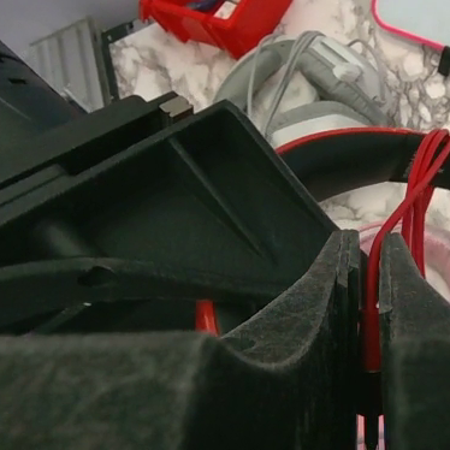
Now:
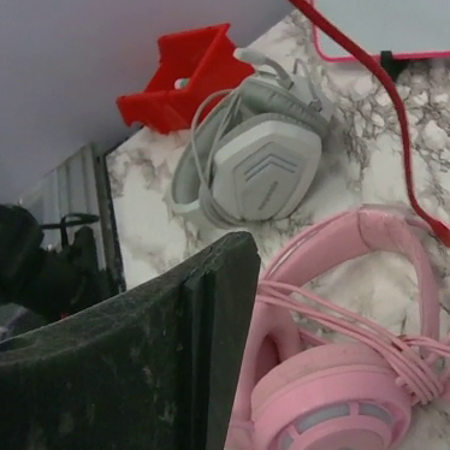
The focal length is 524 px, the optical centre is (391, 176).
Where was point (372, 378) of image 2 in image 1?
hidden
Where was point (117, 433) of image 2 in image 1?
on the gripper
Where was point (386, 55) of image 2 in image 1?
[449, 51]
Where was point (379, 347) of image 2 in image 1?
hidden
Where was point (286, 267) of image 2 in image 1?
hidden
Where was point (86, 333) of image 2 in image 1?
on the gripper
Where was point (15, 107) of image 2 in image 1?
out of view
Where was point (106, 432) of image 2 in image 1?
on the gripper
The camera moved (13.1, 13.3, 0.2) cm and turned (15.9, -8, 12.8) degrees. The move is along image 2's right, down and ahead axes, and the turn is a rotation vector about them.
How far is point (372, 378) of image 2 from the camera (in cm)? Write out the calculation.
Match in image 1: hidden, so can't triangulate
Depth: about 31.2 cm
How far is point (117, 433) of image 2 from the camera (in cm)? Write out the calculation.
Match in image 1: it moves with the camera, so can't triangulate
Depth: about 7.4 cm
